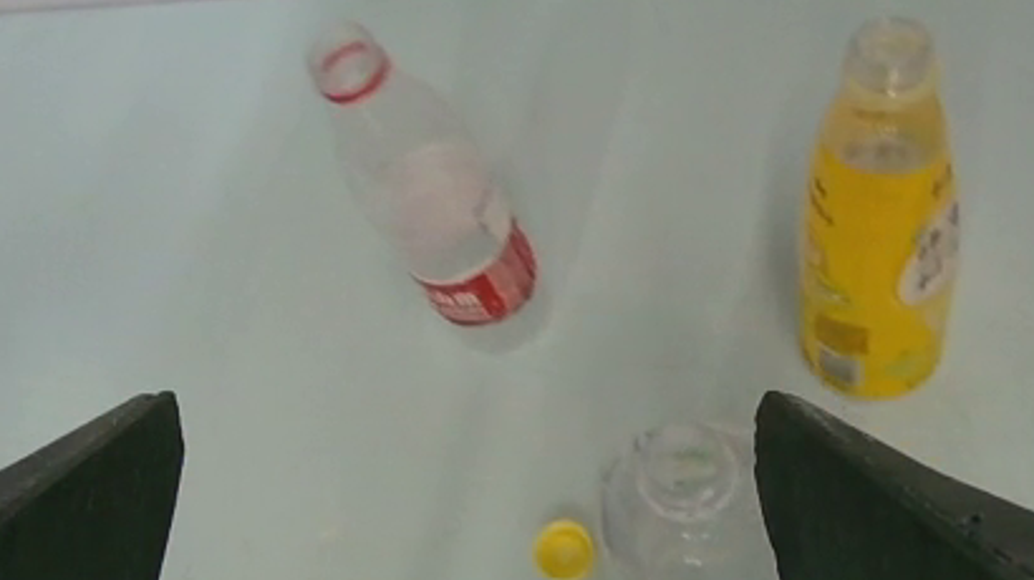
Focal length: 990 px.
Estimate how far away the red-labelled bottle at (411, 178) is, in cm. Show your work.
Physical size ≈ 6.0 cm
Edge pixels: (364, 208), (473, 140)
Size in the image = √((473 − 364)² + (208 − 140)²) = 128 px
Depth = focal length × physical size ÷ size in the image = 990 × 6.0 ÷ 128 = 46.4 cm
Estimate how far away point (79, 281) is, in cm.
70.8
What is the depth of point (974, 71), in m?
0.567
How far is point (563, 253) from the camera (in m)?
0.592
